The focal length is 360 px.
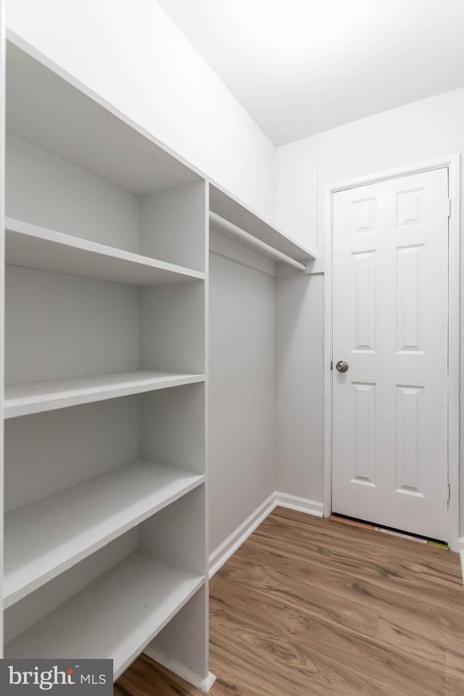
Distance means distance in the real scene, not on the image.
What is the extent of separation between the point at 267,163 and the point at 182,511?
2.14 m

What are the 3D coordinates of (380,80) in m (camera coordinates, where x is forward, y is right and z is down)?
(1.87, 0.78, -1.41)

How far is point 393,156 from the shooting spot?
2.08m

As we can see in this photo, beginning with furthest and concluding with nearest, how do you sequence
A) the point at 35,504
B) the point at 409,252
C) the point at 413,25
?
1. the point at 409,252
2. the point at 413,25
3. the point at 35,504

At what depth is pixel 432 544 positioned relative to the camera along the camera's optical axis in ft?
6.48

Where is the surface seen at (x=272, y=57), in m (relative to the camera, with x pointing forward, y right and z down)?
(1.70, 0.20, -1.39)

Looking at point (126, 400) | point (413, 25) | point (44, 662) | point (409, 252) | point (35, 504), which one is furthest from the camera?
point (409, 252)

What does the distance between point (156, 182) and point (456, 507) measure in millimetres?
2194

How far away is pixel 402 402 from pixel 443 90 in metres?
1.73

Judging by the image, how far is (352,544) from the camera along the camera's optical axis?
197 centimetres

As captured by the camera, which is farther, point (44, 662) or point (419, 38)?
point (419, 38)

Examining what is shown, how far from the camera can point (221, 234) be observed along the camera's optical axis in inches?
68.4

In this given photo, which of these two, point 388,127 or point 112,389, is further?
point 388,127

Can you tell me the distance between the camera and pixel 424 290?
2.00 m

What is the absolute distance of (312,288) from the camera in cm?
232

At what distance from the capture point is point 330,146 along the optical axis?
2.27 m

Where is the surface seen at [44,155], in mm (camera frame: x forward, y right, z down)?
(992, -524, -538)

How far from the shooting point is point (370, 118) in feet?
7.04

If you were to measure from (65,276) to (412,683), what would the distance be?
1.74m

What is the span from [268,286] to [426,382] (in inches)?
43.2

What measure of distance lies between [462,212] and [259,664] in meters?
2.27

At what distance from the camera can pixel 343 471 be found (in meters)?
2.25

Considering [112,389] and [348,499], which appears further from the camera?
[348,499]
